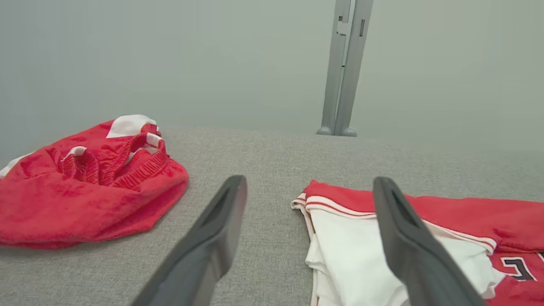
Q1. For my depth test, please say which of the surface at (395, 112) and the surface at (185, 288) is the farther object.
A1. The surface at (395, 112).

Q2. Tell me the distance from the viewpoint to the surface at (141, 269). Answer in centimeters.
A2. Approximately 24.0cm.

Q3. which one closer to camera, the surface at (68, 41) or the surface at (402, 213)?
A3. The surface at (402, 213).

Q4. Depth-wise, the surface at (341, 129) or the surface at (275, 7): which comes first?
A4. The surface at (275, 7).

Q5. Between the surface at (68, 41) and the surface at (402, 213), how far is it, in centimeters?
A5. Approximately 83.8cm.

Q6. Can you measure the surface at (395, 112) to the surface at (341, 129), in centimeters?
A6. Approximately 14.2cm.

